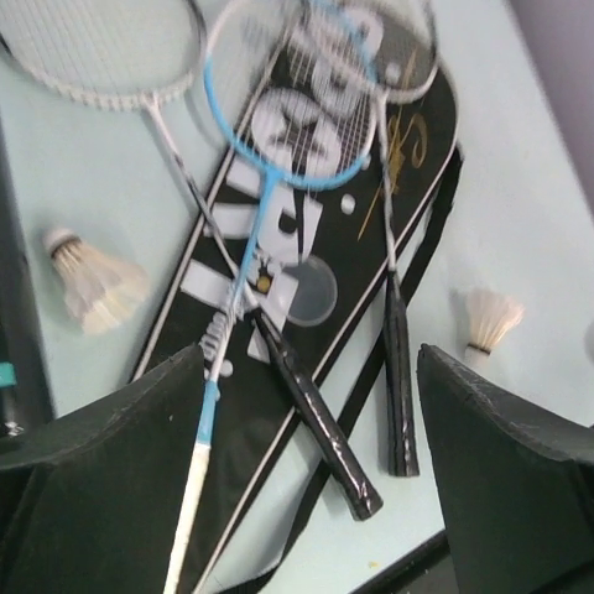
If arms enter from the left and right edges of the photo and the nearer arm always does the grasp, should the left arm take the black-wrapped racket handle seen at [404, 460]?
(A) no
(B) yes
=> A
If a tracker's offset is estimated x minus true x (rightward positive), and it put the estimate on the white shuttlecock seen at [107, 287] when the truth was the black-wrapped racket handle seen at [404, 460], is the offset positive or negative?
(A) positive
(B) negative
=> B
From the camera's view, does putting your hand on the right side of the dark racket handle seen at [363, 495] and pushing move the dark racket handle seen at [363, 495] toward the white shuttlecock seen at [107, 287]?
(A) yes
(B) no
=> A
